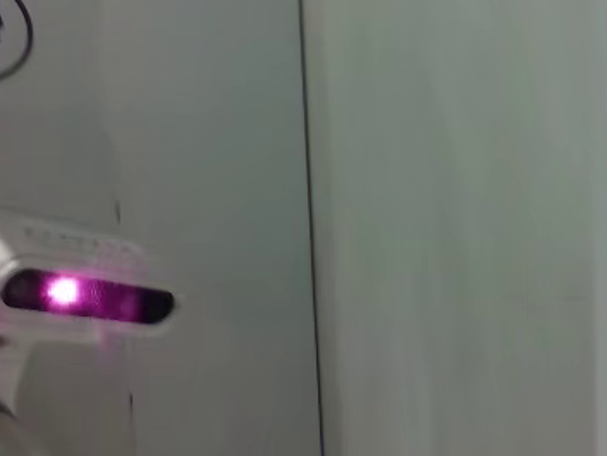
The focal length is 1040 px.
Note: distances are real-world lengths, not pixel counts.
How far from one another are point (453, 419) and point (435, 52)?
0.531 metres

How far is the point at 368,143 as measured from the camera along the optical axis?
182.8 centimetres

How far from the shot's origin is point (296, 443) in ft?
7.416

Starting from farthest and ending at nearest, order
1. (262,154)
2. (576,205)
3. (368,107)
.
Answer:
(262,154) → (368,107) → (576,205)

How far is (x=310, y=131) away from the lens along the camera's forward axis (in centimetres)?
220.6

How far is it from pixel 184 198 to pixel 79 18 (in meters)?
0.409

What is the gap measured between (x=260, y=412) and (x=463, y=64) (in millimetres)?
1090

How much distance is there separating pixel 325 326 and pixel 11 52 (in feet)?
2.690

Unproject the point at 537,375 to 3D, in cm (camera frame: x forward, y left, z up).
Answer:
(122.3, -27.8, -17.7)

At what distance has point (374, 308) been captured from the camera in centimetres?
184.7

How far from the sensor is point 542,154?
1.184 m

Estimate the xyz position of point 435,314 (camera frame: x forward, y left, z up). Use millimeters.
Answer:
(1546, -197, -129)

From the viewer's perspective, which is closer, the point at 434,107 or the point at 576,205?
the point at 576,205

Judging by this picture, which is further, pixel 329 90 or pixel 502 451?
pixel 329 90

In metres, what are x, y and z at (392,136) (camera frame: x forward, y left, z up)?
(1.700, -0.146, 0.150)

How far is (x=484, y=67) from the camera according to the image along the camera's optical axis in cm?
133.3

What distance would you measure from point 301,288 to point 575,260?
3.830 ft

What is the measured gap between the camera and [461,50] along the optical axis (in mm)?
1399

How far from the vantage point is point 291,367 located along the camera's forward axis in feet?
7.379

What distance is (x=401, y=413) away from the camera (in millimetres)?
1726

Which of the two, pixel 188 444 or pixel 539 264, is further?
pixel 188 444

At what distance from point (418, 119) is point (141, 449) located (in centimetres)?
101.8

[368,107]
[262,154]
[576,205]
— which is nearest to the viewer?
[576,205]
